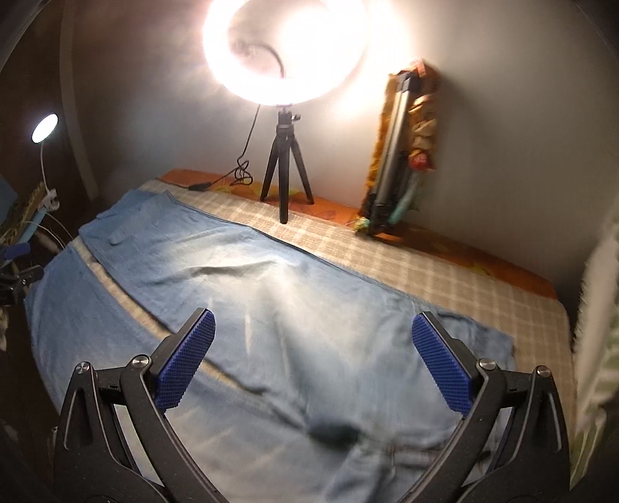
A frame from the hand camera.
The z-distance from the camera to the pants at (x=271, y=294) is 32.1 cm.
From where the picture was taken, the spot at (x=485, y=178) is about 31.6 cm away.
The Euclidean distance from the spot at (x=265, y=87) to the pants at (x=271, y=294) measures 33.5 cm.
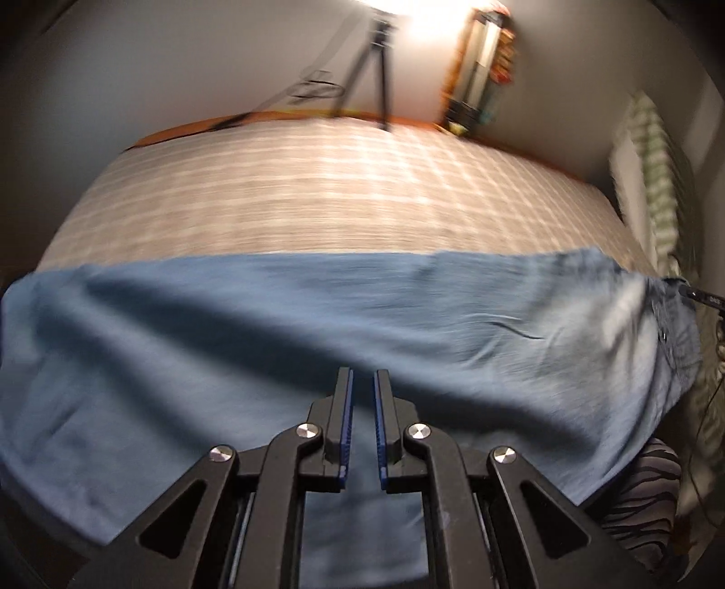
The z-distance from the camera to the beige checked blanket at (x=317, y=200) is 27.1 cm.
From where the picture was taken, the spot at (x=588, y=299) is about 23.2 cm away.
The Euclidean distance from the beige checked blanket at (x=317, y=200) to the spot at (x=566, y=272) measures 28.9 cm.
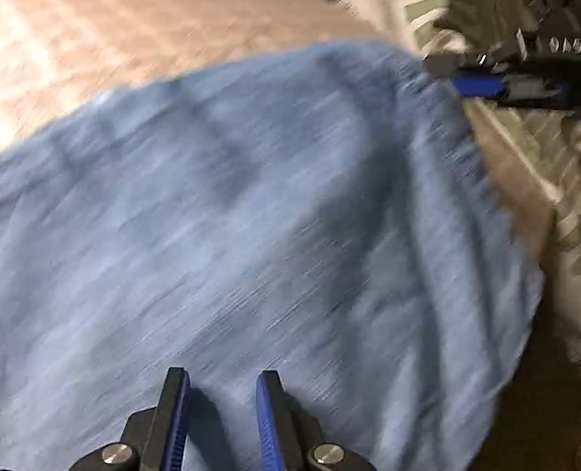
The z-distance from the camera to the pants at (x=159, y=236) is 14.1 cm.
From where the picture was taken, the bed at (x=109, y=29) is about 25.5 cm away.
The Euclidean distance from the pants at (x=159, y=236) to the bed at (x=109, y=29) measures 22.2 cm.
